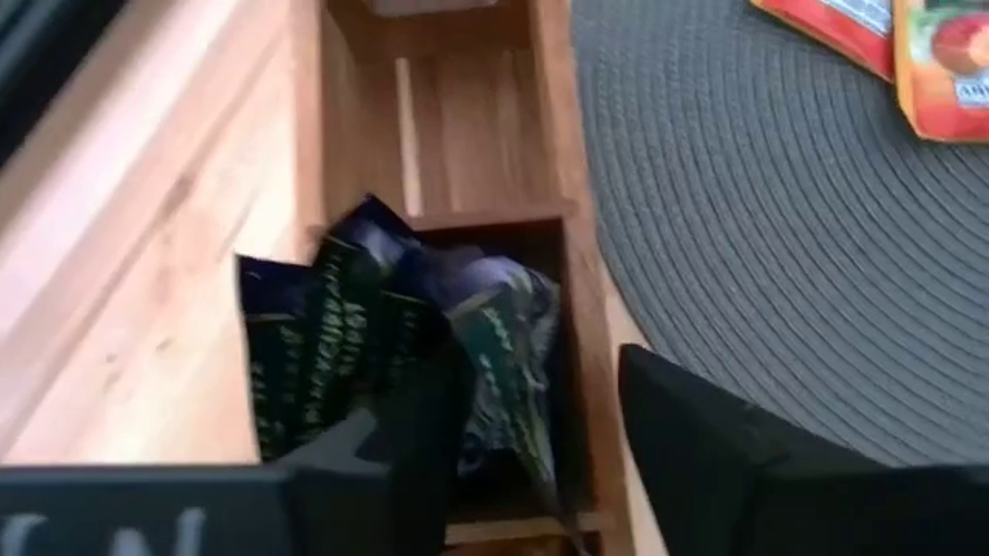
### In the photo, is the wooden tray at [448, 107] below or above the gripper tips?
The wooden tray at [448, 107] appears above the gripper tips in the photo.

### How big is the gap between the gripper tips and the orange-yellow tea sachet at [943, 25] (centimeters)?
It's 19.5 centimeters.

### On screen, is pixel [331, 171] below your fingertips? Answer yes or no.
No.

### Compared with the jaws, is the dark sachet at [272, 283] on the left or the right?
left

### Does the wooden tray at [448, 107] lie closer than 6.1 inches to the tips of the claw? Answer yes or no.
Yes

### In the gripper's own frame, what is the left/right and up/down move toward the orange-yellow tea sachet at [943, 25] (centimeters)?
Move the gripper 14.7 centimeters to the right and 8.1 centimeters up.

